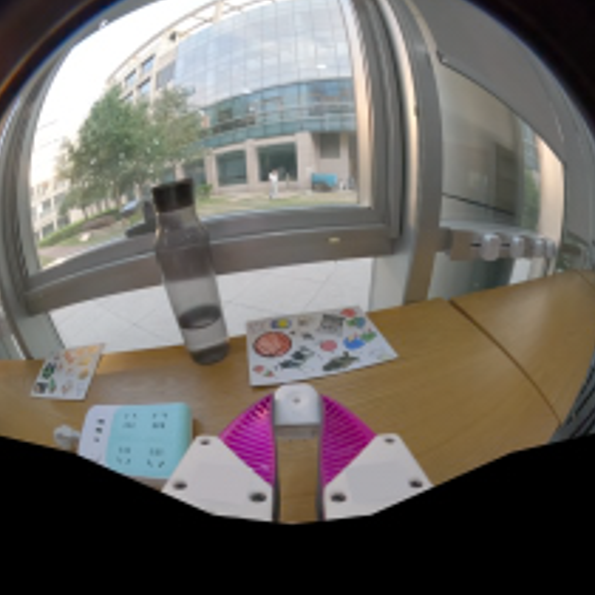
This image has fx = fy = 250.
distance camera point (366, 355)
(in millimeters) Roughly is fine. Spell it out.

Three hundred forty-four millimetres.

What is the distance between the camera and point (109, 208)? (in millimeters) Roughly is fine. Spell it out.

Three hundred fifty-one millimetres.

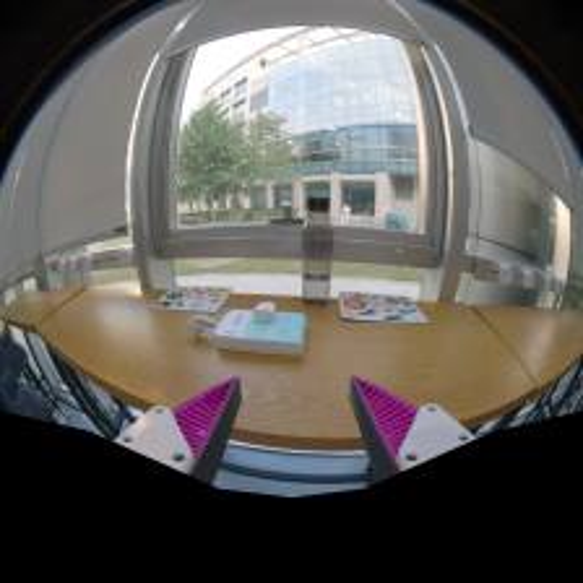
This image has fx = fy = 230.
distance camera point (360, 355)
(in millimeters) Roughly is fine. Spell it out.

Three hundred sixty-eight millimetres.

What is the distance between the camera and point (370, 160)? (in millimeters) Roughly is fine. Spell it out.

Five hundred fifty-five millimetres.

